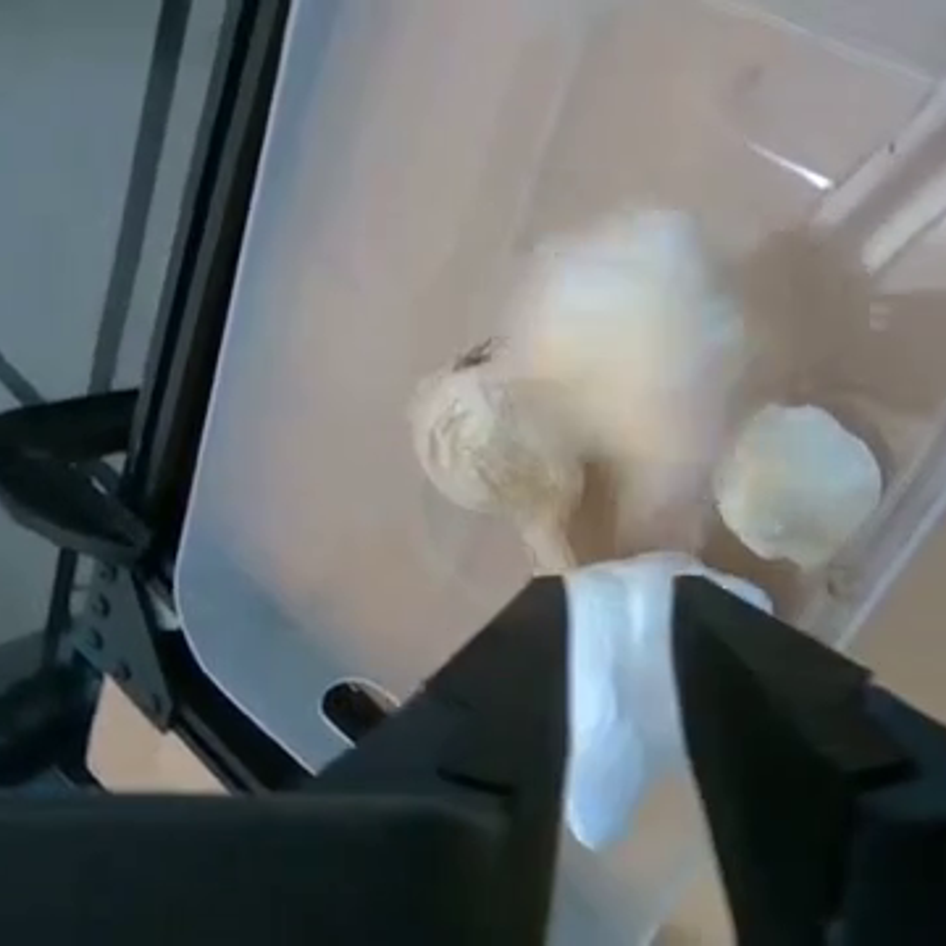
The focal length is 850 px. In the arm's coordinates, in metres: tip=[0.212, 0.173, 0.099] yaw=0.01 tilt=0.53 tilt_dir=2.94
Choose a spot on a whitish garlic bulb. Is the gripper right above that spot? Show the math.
Whitish garlic bulb: at (800, 476)
Spot straight below the gripper: (798, 478)
Error right in the image ≈ 0.000 m
Error up in the image ≈ 0.000 m
Image right, in the arm's axes = (cos(yaw), sin(yaw)) = (cos(0.01), sin(0.01)) = (1.000, 0.010)
Image up, in the arm's axes = (-sin(yaw), cos(yaw)) = (-0.010, 1.000)
Move = error right · image right + error up · image up = 0.000 · (1.000, 0.010) + 0.000 · (-0.010, 1.000) = (0.000, 0.000) m
Goal = tip + move = (0.212, 0.173) + (0.000, 0.000) = (0.212, 0.173) m
Length of the move = √(0.000² + 0.000²) = 0.000 m
Lined up (within 0.02 m)? 0.000 < 0.02, so yes
